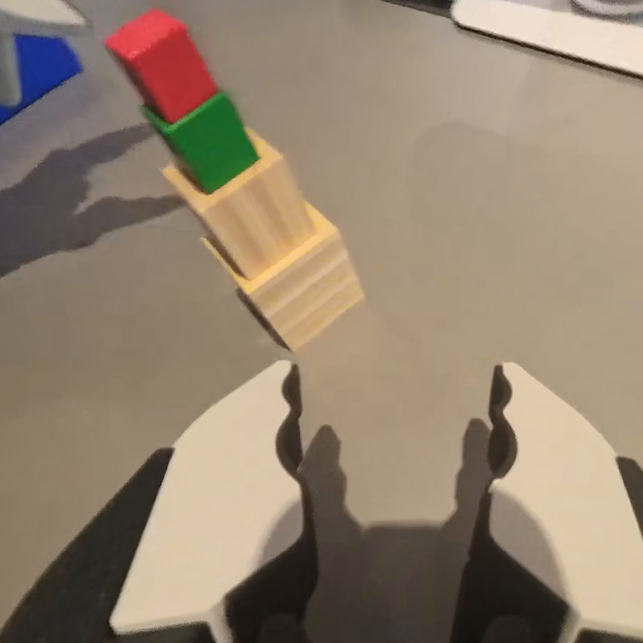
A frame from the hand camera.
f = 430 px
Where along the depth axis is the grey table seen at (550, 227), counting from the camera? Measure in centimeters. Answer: 23.3 centimeters
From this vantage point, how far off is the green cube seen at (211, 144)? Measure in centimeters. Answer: 17.4 centimeters
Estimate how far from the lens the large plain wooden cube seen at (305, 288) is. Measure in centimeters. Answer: 22.2 centimeters
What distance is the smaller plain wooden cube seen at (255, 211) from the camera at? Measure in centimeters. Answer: 19.1 centimeters
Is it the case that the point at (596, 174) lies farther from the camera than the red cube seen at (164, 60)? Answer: yes
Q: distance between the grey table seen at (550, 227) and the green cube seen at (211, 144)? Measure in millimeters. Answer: 174 millimeters
